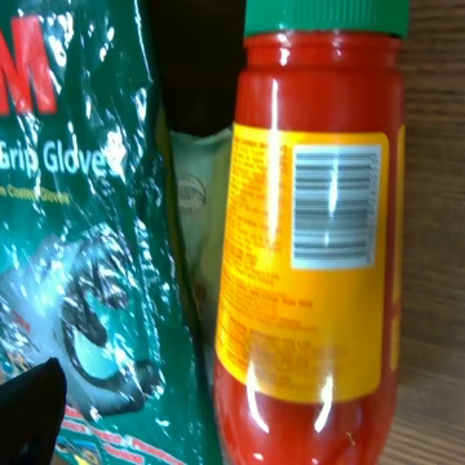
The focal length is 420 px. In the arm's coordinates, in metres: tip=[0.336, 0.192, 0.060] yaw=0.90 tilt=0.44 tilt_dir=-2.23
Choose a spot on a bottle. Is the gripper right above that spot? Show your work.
Bottle: at (310, 288)
Spot straight below the gripper: (295, 339)
Gap right in the image ≈ 0.002 m
Gap up in the image ≈ 0.014 m
Image right, in the arm's axes = (cos(yaw), sin(yaw)) = (cos(0.90), sin(0.90)) = (0.622, 0.783)
Image up, in the arm's axes = (-sin(yaw), cos(yaw)) = (-0.783, 0.622)
Move = gap right × image right + gap up × image up = 0.002 × (0.622, 0.783) + 0.014 × (-0.783, 0.622) = (-0.010, 0.010) m
Target = tip + move = (0.336, 0.192) + (-0.010, 0.010) = (0.326, 0.202) m
Length of the move = √((-0.010)² + 0.010²) = 0.014 m
Lined up (within 0.02 m)? 0.014 < 0.02, so yes
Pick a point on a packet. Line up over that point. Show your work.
Packet: at (29, 70)
Spot straight below the gripper: (295, 339)
Gap right in the image ≈ -0.101 m
Gap up in the image ≈ 0.061 m
Image right, in the arm's axes = (cos(yaw), sin(yaw)) = (cos(0.90), sin(0.90)) = (0.622, 0.783)
Image up, in the arm's axes = (-sin(yaw), cos(yaw)) = (-0.783, 0.622)
Move = gap right × image right + gap up × image up = -0.101 × (0.622, 0.783) + 0.061 × (-0.783, 0.622) = (-0.111, -0.041) m
Target = tip + move = (0.336, 0.192) + (-0.111, -0.041) = (0.225, 0.151) m
Length of the move = √((-0.111)² + (-0.041)²) = 0.118 m
Lined up already (within 0.02 m)? 0.118 ≥ 0.02, so no
